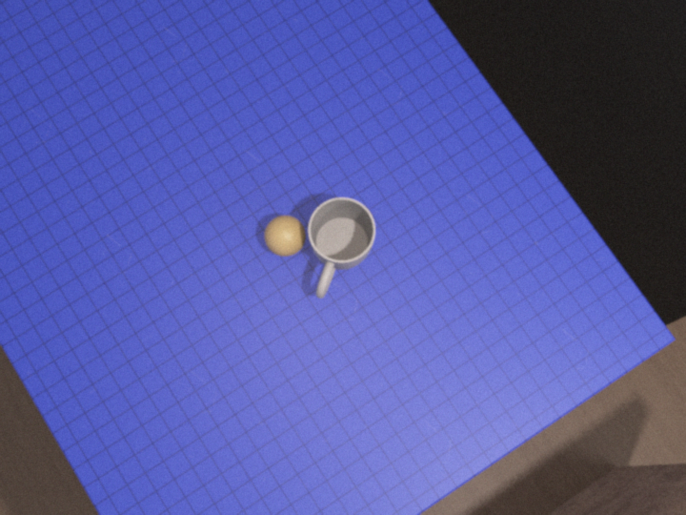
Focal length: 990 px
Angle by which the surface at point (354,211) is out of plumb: 4°
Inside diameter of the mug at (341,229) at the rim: 0.070 m
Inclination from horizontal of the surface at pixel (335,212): 84°
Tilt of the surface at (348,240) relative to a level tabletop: 0°
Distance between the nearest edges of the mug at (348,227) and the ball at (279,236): 0.006 m
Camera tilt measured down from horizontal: 77°
